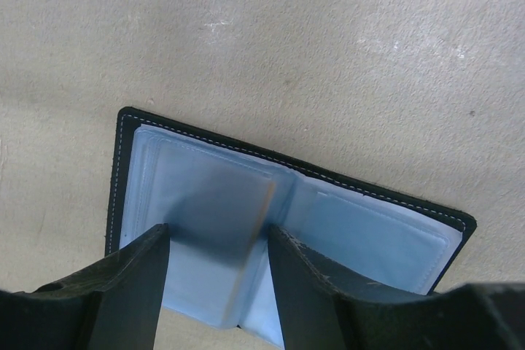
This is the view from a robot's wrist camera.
How far should I advance the hand so its fingertips are level with the pale blue credit card at pixel 213,211?
Answer: 5 mm
left or right of the gripper, the card holder at pixel 367,233?
a: right b: left
Answer: a
Within 28 mm, is the end effector aimed at the pale blue credit card at pixel 213,211?
a: Yes b: No
Answer: a
